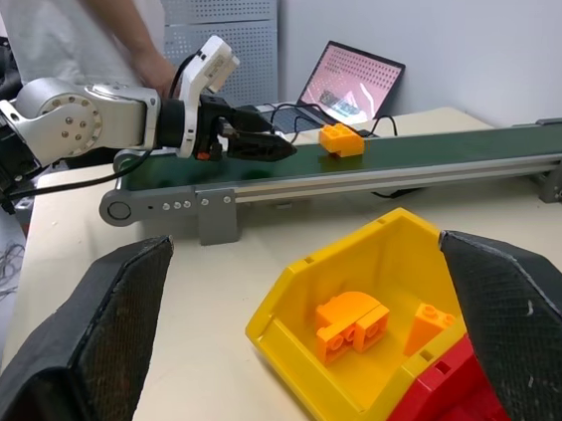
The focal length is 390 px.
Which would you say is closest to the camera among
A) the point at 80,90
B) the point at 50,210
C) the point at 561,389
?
the point at 561,389

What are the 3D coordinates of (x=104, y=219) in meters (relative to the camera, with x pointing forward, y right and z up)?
(0.398, -0.182, -0.009)

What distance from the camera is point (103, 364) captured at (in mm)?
63

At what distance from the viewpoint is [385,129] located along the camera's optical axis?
73.4cm

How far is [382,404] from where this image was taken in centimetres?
22.6

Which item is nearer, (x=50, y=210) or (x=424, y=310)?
(x=424, y=310)

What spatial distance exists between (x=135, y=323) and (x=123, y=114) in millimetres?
329

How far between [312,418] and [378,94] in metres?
0.884

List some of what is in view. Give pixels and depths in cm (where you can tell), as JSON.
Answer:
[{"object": "person", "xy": [85, 23], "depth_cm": 73.5}, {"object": "grey pegboard panel", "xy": [224, 28]}]

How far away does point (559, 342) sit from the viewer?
0.063m

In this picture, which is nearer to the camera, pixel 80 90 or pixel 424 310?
pixel 424 310

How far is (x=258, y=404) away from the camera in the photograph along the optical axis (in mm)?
285

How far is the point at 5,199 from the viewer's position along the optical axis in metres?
0.322

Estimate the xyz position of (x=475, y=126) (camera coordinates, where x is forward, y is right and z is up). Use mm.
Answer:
(751, 371, 159)

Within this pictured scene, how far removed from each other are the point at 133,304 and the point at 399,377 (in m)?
0.195

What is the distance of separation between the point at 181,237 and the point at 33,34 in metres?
0.588

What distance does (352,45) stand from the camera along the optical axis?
1145 millimetres

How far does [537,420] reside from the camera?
0.067 meters
